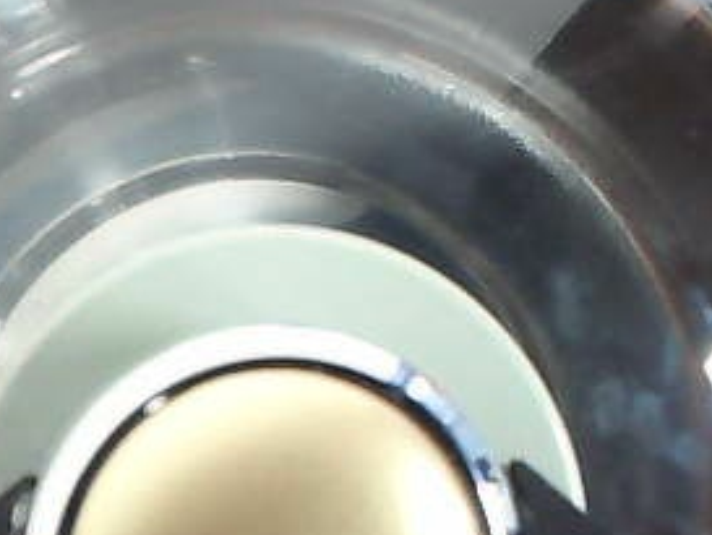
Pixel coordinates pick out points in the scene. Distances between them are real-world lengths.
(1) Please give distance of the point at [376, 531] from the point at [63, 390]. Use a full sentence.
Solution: The distance separating the point at [376, 531] and the point at [63, 390] is roughly 4.4 cm.
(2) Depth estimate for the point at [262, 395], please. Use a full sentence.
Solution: The picture puts the point at [262, 395] at a depth of 10.7 cm.
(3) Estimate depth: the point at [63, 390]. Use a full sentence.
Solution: The point at [63, 390] sits 13.1 cm from the camera.
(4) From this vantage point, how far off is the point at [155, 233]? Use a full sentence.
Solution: Measured from the camera, the point at [155, 233] is 19.6 cm away.
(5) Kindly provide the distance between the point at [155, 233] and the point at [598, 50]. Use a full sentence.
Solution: As the crow flies, the point at [155, 233] to the point at [598, 50] is 7.9 cm.
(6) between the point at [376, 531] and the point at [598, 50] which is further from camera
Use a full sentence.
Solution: Of the two, the point at [376, 531] and the point at [598, 50], the farther is the point at [598, 50].
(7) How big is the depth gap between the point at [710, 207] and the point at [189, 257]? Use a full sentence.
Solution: The depth of the point at [710, 207] exceeds that of the point at [189, 257] by 6.3 cm.
